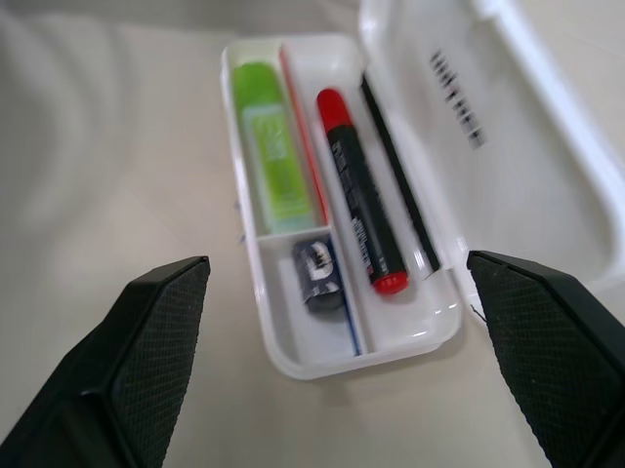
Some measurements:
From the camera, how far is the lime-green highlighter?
18.5 cm.
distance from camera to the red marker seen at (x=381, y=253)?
17.5 cm.
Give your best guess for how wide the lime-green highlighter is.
2.4 cm.
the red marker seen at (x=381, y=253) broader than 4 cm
No.
